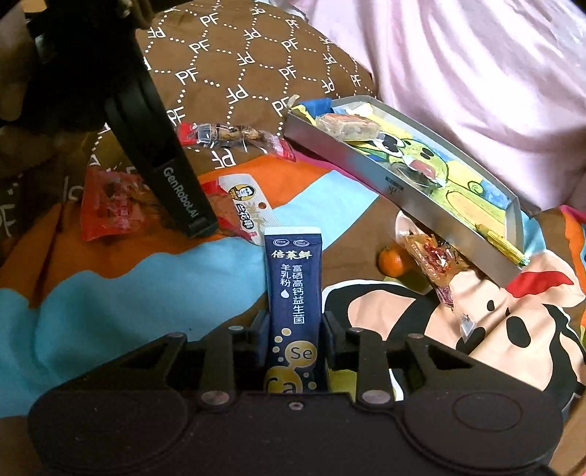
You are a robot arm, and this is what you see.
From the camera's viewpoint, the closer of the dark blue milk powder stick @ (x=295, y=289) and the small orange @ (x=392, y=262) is the dark blue milk powder stick.
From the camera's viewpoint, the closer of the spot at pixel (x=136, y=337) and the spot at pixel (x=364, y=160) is the spot at pixel (x=136, y=337).
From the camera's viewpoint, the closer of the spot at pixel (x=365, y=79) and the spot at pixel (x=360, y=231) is the spot at pixel (x=360, y=231).
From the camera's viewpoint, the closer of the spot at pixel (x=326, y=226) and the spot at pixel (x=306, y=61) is the spot at pixel (x=326, y=226).
